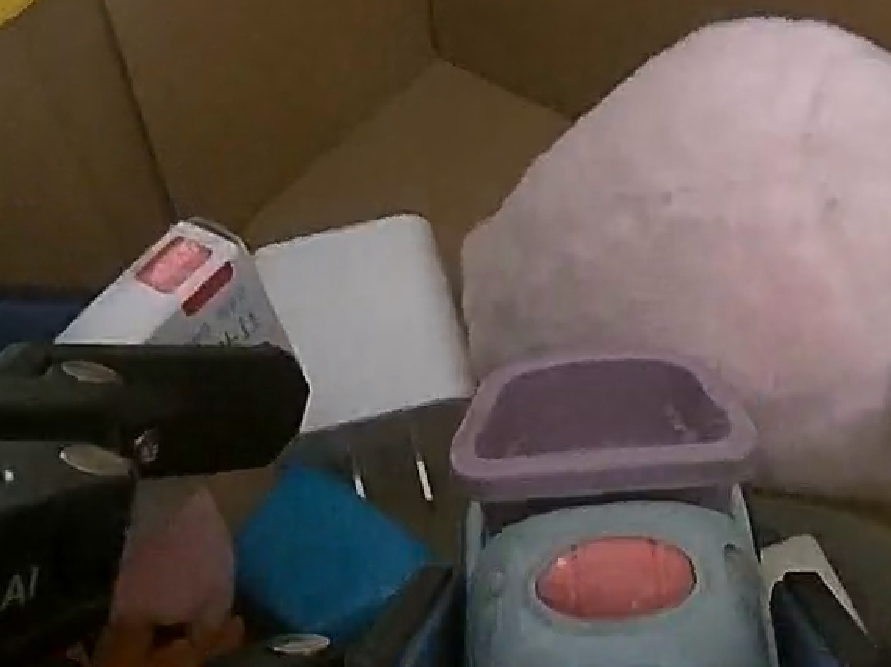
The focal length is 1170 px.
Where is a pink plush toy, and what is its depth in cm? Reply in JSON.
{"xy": [760, 210], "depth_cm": 16.5}
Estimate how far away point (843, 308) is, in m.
0.162
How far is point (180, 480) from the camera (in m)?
0.152
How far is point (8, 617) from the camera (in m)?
0.089
